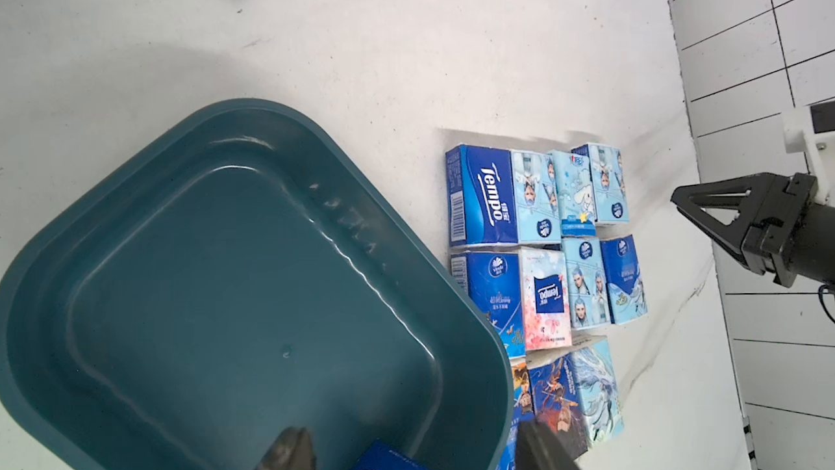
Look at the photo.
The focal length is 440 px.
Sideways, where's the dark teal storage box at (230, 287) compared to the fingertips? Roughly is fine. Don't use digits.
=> left by ninety-nine millimetres
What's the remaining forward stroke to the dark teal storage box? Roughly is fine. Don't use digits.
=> one hundred forty millimetres
